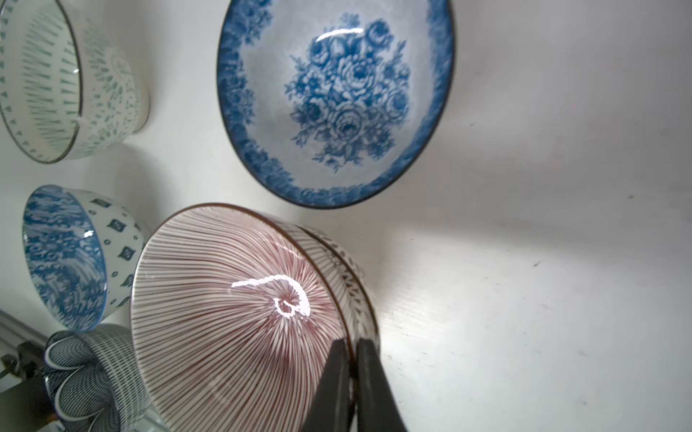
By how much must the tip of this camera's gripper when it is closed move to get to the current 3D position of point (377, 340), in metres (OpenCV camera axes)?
(0.015, 0.009, 0.027)

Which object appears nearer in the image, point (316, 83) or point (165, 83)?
point (316, 83)

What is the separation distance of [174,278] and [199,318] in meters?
0.027

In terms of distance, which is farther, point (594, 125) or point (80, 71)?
point (80, 71)

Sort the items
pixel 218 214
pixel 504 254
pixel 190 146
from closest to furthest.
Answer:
pixel 218 214
pixel 504 254
pixel 190 146

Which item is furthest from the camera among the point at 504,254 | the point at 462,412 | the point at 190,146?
the point at 190,146

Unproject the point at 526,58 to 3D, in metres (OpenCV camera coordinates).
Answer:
(0.094, -0.076, 0.127)

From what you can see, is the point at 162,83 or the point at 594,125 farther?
the point at 162,83

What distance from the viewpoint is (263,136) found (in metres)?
0.140

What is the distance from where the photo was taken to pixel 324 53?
14.8cm

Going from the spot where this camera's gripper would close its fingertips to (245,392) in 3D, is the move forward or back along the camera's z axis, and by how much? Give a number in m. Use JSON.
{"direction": "forward", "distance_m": 0.035}

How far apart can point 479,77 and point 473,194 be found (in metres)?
0.061

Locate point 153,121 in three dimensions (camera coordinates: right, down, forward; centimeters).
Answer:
(-17.8, -7.9, 22.2)

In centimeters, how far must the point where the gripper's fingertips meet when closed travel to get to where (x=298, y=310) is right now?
5.7

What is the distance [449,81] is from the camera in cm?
9.2

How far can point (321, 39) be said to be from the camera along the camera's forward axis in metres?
0.146

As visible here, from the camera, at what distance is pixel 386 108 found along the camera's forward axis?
142 mm

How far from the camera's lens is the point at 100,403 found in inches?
9.86

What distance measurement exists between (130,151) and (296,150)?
203 millimetres

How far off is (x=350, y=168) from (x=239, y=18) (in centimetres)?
9.1

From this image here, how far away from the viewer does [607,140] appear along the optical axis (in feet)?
0.395

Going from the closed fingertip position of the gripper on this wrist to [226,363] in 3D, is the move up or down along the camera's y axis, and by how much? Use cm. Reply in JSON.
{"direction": "down", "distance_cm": 2.7}

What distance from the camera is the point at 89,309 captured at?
8.83 inches

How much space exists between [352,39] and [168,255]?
0.147 m

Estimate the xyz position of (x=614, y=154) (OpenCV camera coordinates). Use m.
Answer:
(0.133, -0.028, 0.120)

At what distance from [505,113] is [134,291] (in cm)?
20.6

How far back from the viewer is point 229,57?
127 mm
